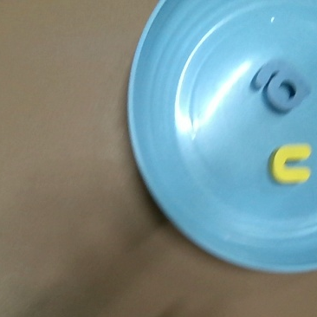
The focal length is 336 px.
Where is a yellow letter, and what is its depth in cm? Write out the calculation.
Pixel: (278, 164)
Endpoints: (291, 144), (291, 184)
Size in pixels = 184 - 144 = 40 px
Physical size ~ 2.5 cm
Depth = focal length * physical size / size in pixels = 336 * 2.5 / 40 = 21.0 cm
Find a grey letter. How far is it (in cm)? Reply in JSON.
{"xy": [280, 86], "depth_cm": 20.9}
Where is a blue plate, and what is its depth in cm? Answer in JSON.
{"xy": [220, 225], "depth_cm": 21.4}
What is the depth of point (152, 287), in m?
0.229
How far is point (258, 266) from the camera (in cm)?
20.5
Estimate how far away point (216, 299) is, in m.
0.232
